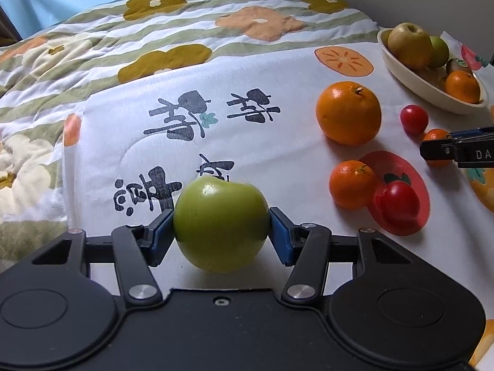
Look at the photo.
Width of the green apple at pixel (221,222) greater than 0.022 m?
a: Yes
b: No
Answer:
a
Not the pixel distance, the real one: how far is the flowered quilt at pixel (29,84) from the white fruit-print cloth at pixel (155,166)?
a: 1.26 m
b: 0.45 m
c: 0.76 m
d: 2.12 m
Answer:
c
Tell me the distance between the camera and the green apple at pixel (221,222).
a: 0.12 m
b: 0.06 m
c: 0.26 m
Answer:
a
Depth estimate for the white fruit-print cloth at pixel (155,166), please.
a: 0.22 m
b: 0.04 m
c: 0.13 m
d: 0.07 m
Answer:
a
